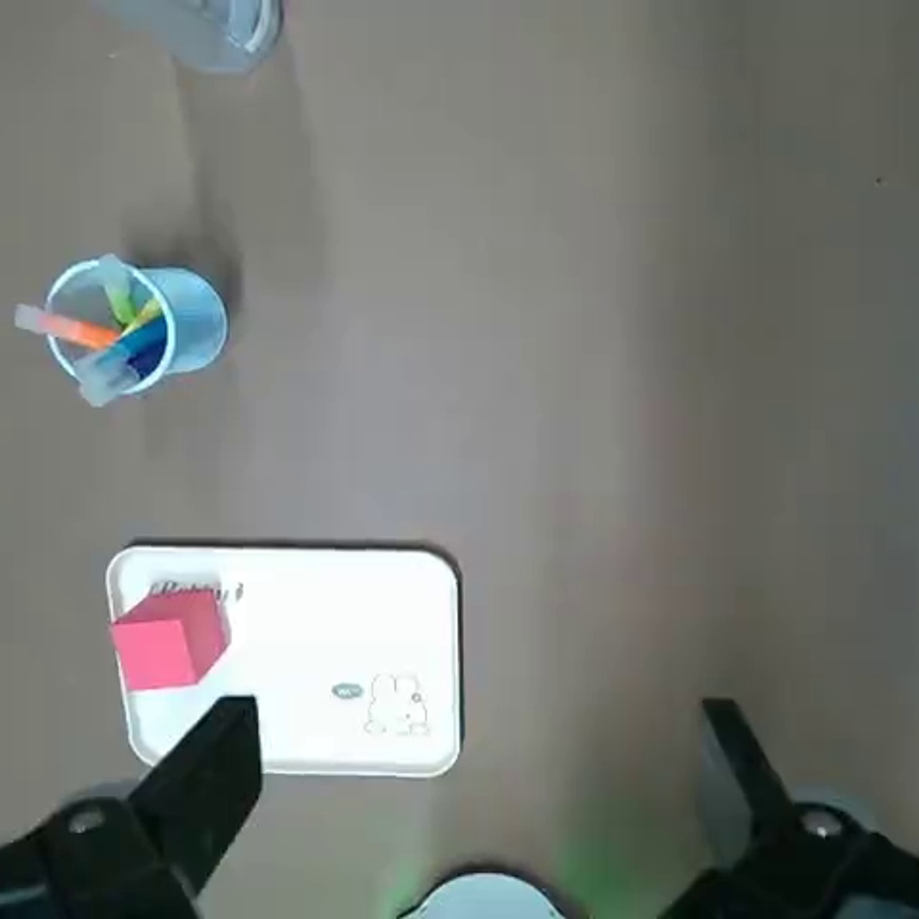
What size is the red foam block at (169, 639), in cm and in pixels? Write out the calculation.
Real span ≈ 8.4 cm
Opposite edges: (158, 593), (181, 686)
Span in the image = √((181 − 158)² + (686 − 593)²) = 96 px
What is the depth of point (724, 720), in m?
0.13
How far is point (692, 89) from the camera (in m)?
0.54
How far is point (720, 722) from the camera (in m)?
0.13
